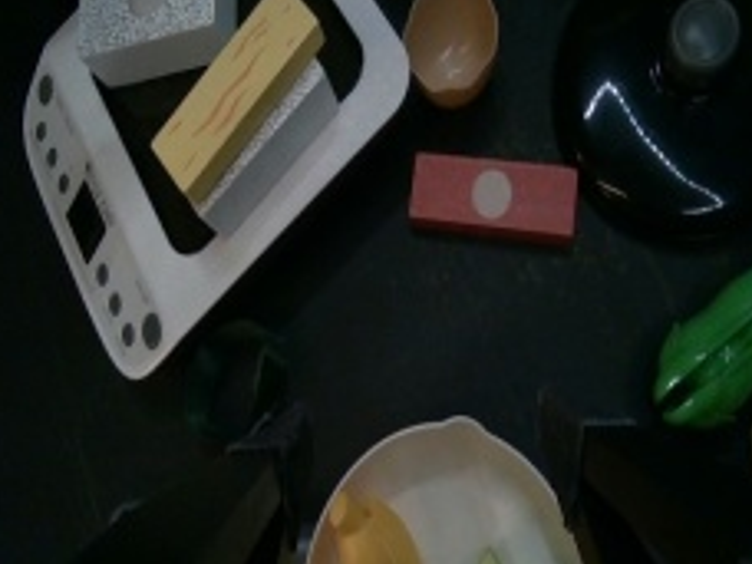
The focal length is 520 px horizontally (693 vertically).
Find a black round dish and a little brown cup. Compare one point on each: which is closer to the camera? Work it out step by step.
Black round dish: pixel (687, 87), depth ≈ 21.3 cm
Little brown cup: pixel (460, 37), depth ≈ 24.6 cm
Comparison: 21.3 < 24.6
Answer: black round dish
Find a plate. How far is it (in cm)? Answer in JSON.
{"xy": [522, 483], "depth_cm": 21.0}
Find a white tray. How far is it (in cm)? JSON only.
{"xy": [110, 186], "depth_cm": 25.5}
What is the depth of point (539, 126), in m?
0.248
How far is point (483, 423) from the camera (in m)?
0.234
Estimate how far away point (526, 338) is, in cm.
23.5
